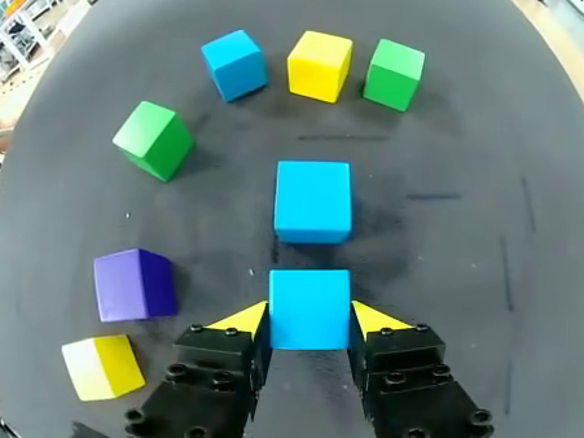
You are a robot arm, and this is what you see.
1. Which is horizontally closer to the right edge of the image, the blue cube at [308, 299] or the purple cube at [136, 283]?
The blue cube.
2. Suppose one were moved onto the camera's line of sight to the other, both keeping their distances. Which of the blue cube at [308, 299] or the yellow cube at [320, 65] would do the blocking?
The blue cube.
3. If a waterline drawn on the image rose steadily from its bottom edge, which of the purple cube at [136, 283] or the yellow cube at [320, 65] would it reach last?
The yellow cube.
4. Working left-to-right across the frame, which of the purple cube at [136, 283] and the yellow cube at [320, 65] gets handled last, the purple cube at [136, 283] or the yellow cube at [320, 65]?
The yellow cube.
